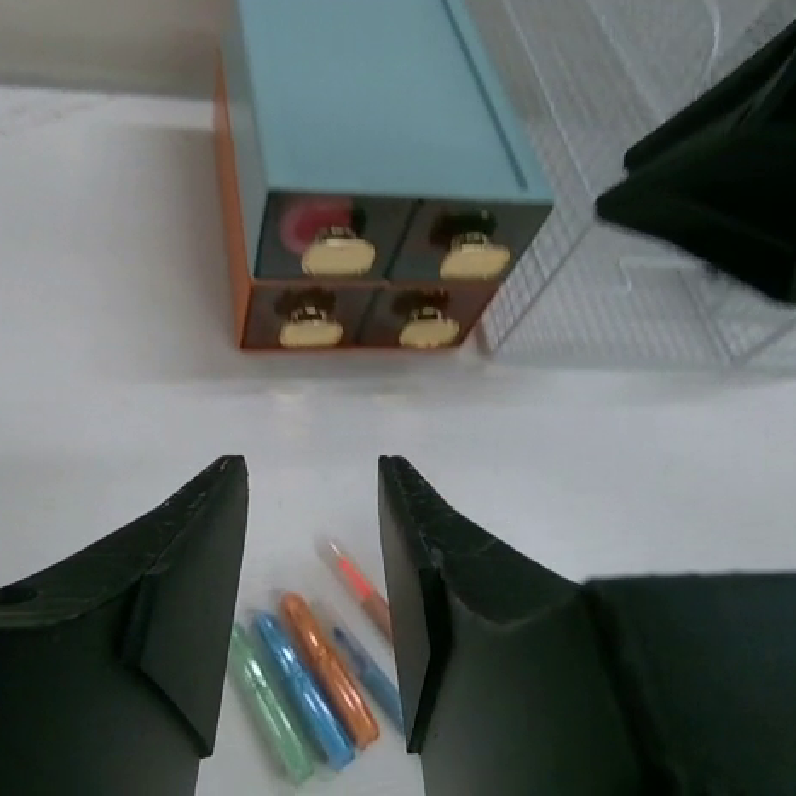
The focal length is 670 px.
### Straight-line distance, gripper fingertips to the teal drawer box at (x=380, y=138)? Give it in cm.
26.8 centimeters

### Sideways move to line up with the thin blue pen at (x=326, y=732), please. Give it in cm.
right: 0.2 centimeters

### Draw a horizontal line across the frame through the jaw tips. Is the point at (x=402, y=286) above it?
yes

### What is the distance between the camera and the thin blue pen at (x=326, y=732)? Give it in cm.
31.8 centimeters

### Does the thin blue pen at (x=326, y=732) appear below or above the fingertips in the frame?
below

